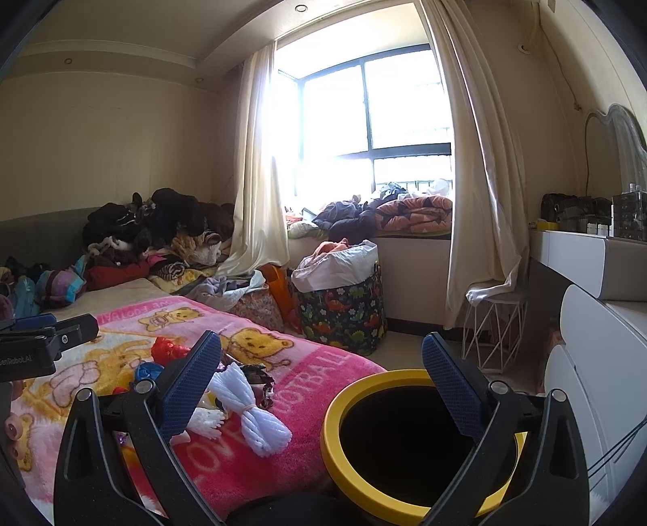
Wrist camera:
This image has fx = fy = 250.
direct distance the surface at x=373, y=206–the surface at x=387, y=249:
0.33 metres.
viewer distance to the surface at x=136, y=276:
1.37 metres.
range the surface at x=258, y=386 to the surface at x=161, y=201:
1.81 metres.
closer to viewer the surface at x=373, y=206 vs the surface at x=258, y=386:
The surface at x=258, y=386.
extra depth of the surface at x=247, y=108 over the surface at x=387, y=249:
0.26 metres.
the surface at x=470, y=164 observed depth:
1.05 metres.
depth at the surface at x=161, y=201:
1.60 metres.
